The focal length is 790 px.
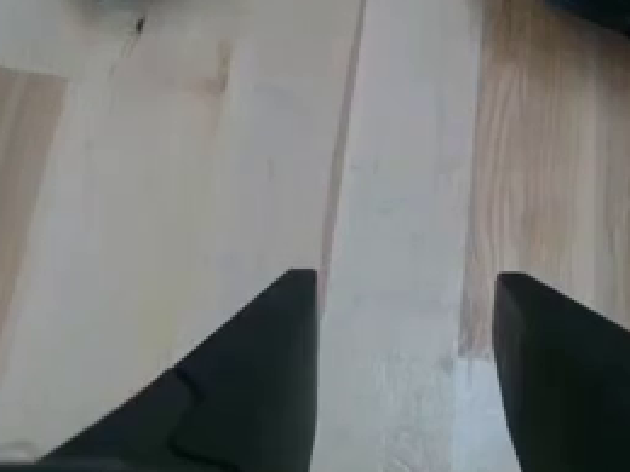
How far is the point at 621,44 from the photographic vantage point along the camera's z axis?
11.30 inches

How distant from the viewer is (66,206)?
25.1 cm

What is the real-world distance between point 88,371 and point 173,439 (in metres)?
0.18

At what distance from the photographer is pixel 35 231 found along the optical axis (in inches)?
9.75

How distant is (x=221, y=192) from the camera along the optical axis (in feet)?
0.84

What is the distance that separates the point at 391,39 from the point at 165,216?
0.10 metres

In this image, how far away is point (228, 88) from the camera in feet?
0.88

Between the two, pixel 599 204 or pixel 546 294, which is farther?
pixel 599 204

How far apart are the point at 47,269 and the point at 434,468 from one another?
0.431ft

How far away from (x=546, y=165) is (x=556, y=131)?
0.01 meters

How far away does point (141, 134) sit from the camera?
0.853 ft

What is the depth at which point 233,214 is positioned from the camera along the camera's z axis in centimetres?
25.5

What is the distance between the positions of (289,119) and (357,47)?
0.04 meters

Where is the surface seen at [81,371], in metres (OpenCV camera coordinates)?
(-0.069, 0.040, 0.237)

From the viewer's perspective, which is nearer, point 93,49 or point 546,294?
point 546,294

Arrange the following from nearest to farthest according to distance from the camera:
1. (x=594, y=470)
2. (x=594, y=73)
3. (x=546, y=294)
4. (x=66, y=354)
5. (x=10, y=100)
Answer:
(x=594, y=470) → (x=546, y=294) → (x=66, y=354) → (x=10, y=100) → (x=594, y=73)

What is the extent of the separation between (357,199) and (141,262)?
0.236 feet

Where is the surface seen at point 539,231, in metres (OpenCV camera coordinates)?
(0.075, -0.002, 0.263)

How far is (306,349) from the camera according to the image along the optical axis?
89 mm

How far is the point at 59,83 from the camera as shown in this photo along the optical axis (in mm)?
263

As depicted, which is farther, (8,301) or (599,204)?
(599,204)

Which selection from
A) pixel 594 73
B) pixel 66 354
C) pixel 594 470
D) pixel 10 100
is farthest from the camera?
pixel 594 73

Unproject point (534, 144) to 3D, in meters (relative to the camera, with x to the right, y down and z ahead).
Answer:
(0.077, -0.032, 0.272)
